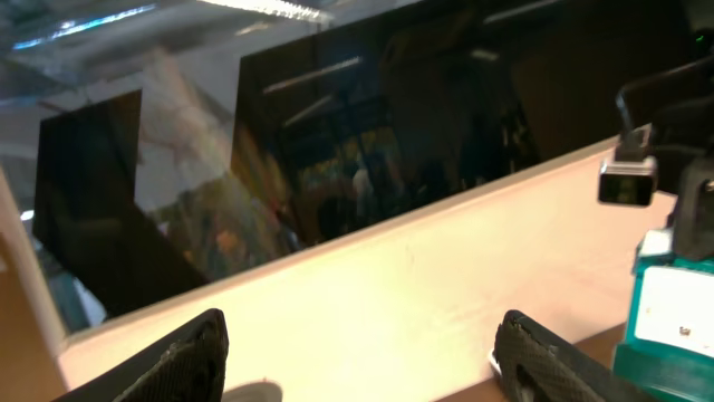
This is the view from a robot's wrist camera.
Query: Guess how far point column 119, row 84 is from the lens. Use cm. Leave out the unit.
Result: 73
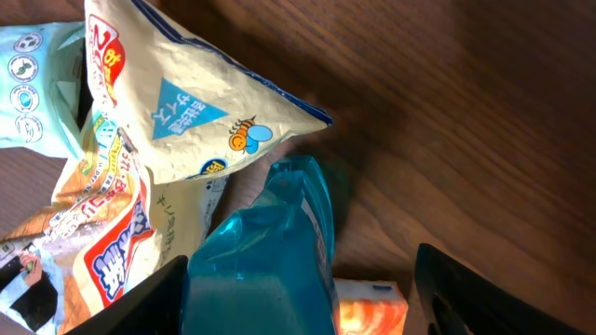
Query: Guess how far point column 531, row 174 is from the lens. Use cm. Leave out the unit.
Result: 19
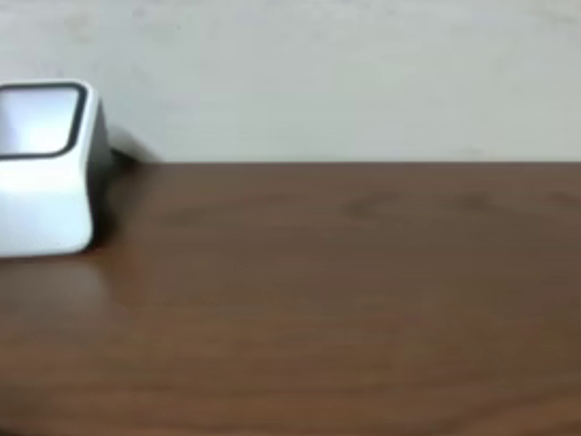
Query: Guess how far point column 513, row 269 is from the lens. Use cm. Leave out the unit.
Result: 44
